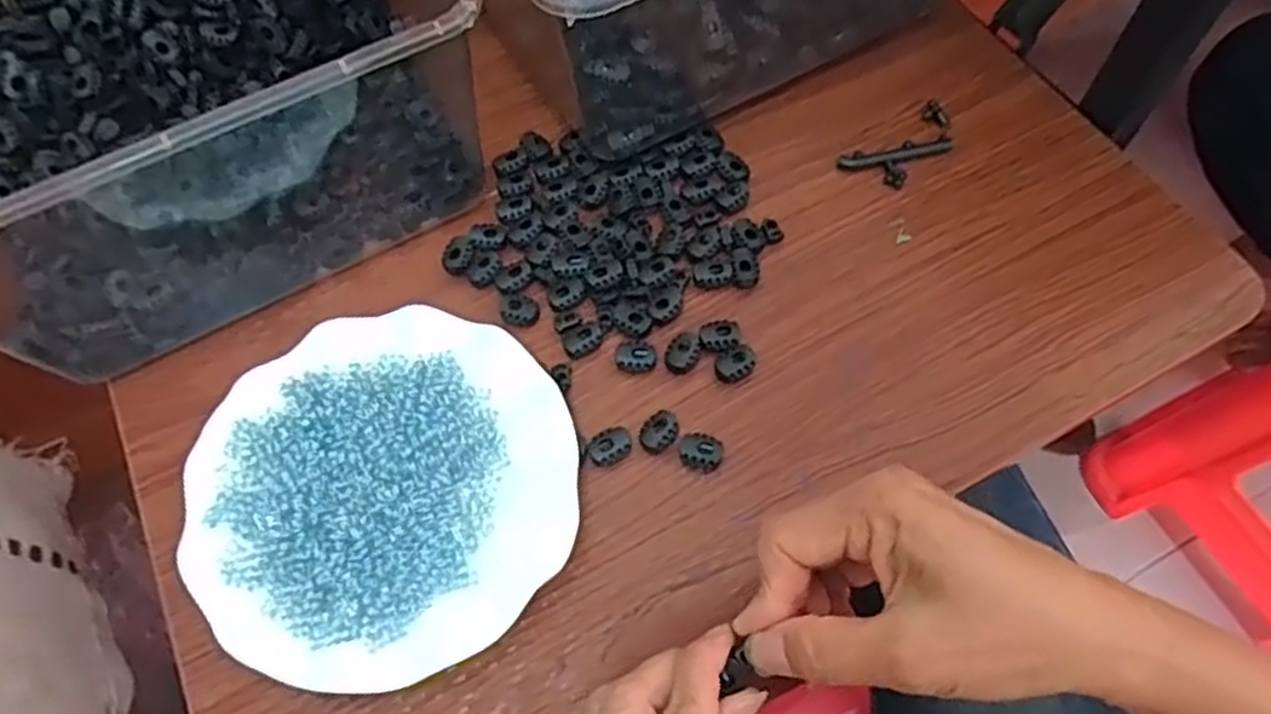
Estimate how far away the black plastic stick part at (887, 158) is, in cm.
48.5
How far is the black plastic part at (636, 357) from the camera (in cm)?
43.2
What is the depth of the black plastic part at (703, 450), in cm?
41.0
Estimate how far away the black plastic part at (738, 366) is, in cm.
42.8
